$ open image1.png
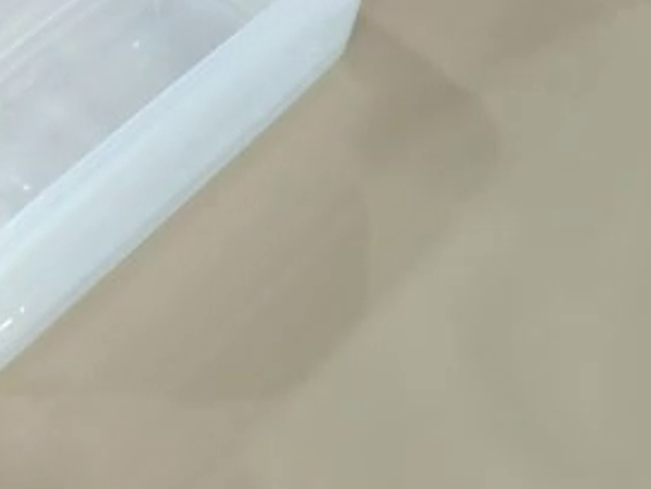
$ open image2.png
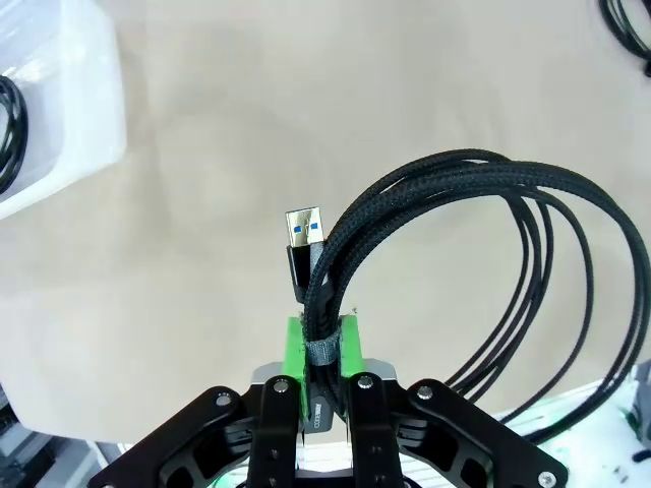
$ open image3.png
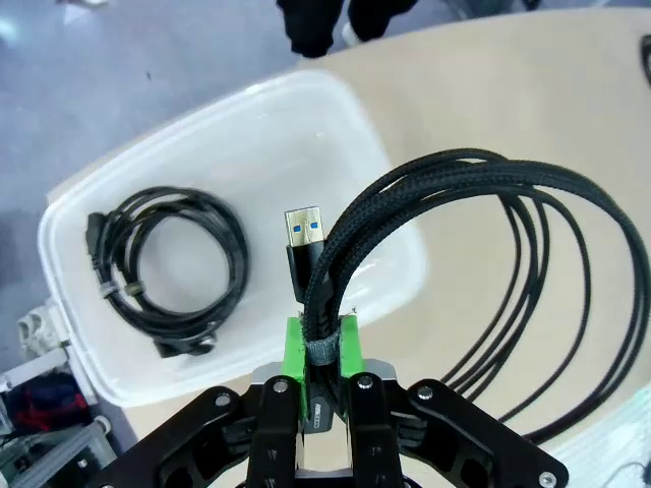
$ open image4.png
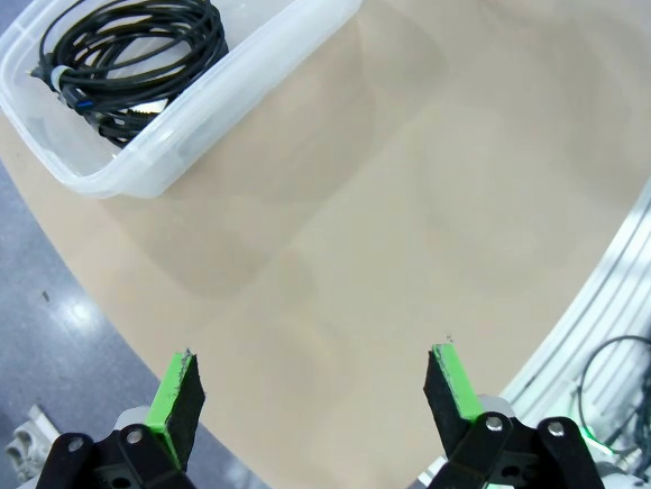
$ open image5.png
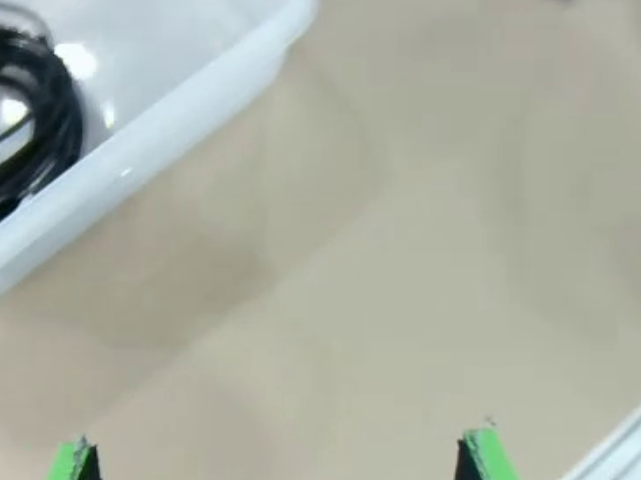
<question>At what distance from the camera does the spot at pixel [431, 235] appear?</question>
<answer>435 millimeters</answer>
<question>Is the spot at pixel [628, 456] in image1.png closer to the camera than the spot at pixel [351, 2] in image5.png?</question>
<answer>yes</answer>
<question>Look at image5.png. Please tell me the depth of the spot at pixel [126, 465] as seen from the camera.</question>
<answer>388 millimeters</answer>
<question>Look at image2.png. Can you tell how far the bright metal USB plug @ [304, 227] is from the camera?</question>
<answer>140 millimeters</answer>
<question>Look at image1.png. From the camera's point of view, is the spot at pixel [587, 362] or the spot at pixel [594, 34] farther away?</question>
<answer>the spot at pixel [594, 34]</answer>
